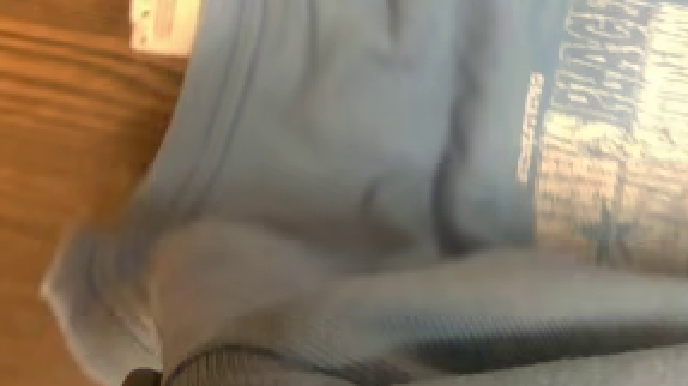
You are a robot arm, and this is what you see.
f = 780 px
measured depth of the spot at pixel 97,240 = 26.7 cm.
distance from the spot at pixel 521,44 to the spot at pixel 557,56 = 1.1 cm.
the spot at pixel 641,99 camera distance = 25.8 cm.
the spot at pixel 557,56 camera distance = 25.5 cm.
